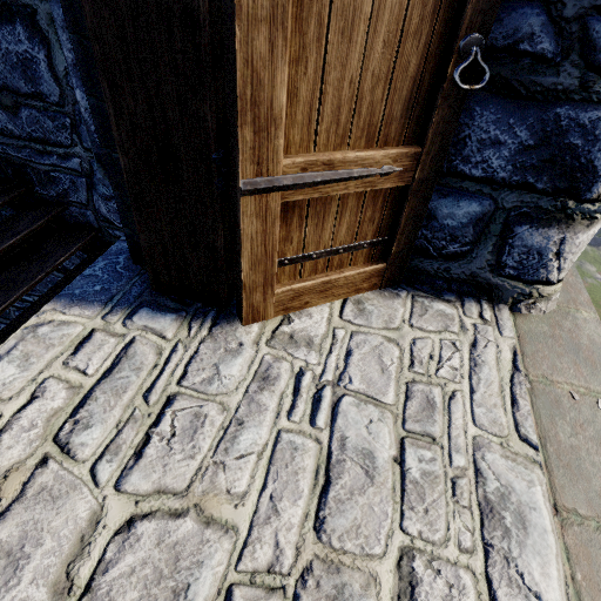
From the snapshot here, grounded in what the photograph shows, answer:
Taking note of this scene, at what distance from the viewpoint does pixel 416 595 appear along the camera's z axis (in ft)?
3.33

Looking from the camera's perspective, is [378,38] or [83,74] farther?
[83,74]

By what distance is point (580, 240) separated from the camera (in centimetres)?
151

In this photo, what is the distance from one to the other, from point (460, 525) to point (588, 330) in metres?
1.29

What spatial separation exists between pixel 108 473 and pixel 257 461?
1.43 ft

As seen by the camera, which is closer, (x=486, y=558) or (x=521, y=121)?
(x=486, y=558)

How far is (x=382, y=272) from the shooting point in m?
1.75

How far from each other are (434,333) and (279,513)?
973 mm

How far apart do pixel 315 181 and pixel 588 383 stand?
1.47 metres

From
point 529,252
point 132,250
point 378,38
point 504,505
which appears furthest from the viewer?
point 132,250

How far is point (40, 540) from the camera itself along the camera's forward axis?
1.08m

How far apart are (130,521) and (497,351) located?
148 centimetres

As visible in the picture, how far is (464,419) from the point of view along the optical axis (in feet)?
4.52

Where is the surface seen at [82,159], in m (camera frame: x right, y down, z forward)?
(-2.19, -1.45, 3.95)

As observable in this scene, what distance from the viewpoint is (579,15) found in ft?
3.38

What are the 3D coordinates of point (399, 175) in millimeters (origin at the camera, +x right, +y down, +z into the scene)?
(382, -478, 1379)

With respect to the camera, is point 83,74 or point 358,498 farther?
point 83,74

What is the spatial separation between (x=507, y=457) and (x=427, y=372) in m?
0.40

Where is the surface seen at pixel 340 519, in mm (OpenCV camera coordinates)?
(125, 641, 1135)

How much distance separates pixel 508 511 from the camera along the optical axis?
1.17 metres

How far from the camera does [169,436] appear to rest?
1289mm

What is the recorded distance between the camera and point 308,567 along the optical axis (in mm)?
1053

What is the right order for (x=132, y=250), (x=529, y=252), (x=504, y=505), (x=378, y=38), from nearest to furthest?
(x=378, y=38)
(x=504, y=505)
(x=529, y=252)
(x=132, y=250)
